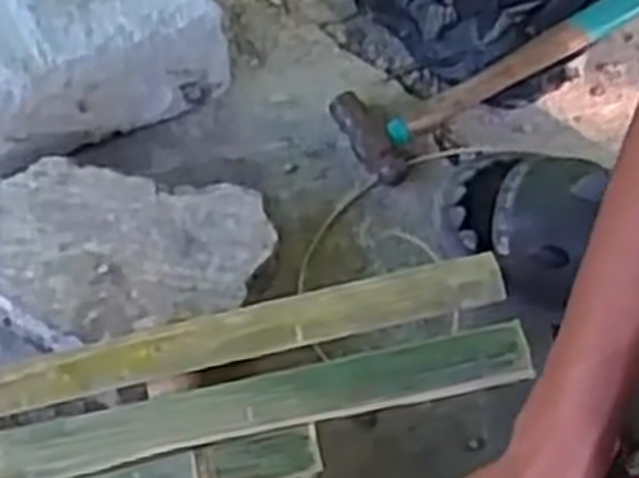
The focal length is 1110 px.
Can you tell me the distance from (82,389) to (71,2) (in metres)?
0.279

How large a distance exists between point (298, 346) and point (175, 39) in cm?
24.9

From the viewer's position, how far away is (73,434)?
24.95 inches

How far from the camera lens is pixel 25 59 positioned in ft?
2.446

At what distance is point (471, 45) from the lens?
0.845m

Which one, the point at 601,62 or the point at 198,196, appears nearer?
the point at 198,196

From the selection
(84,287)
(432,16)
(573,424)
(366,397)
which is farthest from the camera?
(432,16)

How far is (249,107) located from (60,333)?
24.9 cm

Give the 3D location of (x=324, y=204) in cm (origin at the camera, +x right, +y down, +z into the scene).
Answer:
(0.4, -2.5, 80.6)

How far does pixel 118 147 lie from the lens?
827 millimetres

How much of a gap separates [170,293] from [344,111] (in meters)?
0.207

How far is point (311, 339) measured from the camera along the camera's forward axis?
657mm

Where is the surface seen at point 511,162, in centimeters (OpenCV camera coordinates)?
(13.6, -5.4, 78.3)

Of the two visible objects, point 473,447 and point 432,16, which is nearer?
point 473,447

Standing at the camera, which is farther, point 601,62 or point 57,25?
point 601,62

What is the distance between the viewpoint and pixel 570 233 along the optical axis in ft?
2.373

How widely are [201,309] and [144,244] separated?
58 mm

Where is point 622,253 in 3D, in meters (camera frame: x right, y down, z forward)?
(0.132, 0.006, 0.478)

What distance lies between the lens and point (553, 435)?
19.17 inches

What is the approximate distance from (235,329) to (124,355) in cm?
6.6

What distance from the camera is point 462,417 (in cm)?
71.5

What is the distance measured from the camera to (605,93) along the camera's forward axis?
877 millimetres

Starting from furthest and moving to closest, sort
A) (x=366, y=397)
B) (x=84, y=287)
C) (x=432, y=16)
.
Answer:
(x=432, y=16) > (x=84, y=287) > (x=366, y=397)
